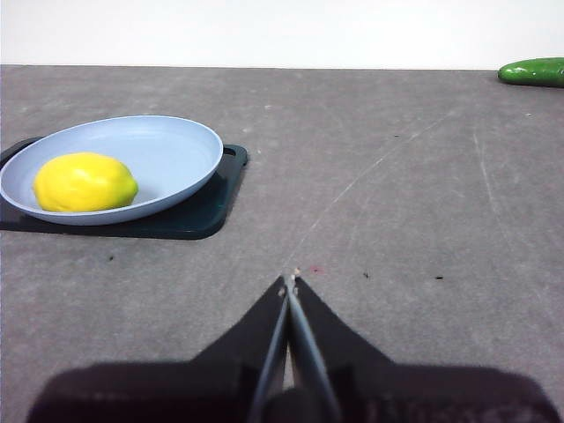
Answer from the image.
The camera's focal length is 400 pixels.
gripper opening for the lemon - 4.8 centimetres
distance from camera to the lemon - 30.0 centimetres
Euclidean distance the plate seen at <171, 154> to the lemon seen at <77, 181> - 13.4 centimetres
